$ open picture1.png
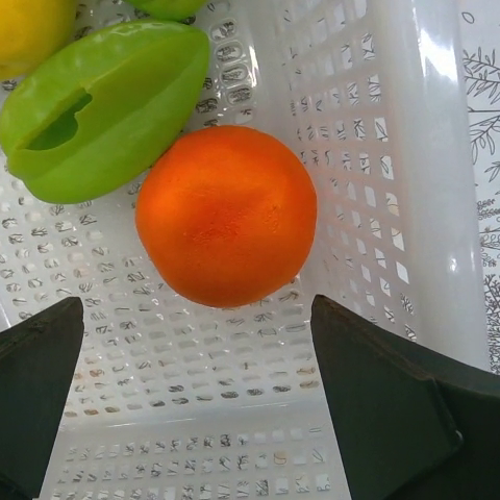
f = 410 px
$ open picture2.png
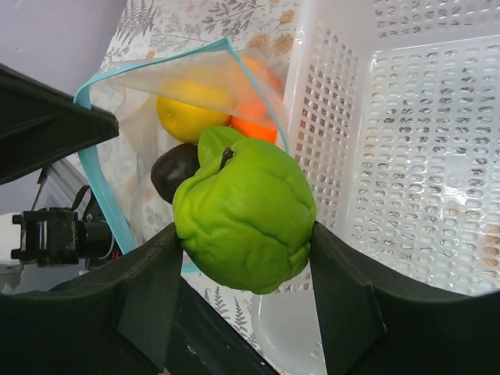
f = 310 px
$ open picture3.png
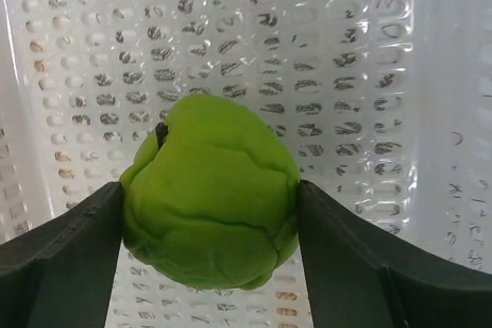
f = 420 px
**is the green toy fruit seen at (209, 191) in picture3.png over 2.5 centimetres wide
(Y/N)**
Y

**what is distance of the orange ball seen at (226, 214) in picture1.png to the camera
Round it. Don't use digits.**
Fifteen centimetres

